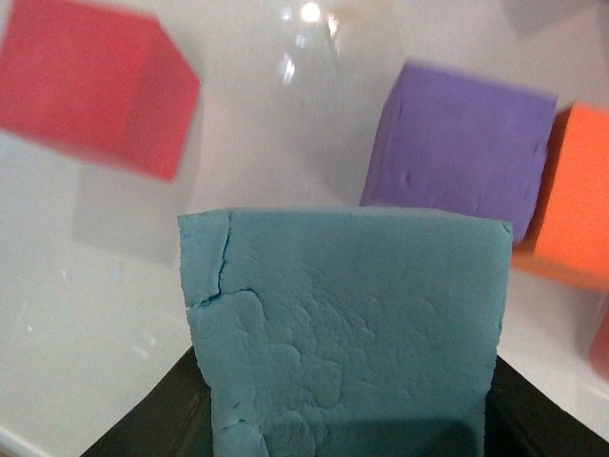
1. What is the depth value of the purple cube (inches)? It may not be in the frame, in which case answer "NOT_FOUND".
about 5.5 inches
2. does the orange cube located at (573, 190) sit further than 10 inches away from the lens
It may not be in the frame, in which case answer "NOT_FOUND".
no
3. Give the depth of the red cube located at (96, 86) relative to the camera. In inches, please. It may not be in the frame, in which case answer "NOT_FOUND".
about 5.9 inches
